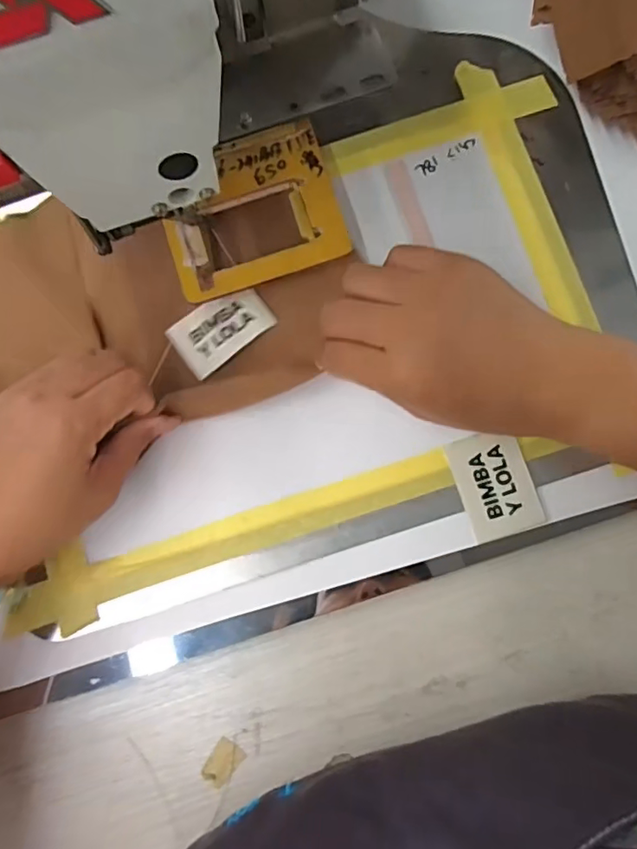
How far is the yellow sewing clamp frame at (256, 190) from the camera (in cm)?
33.5
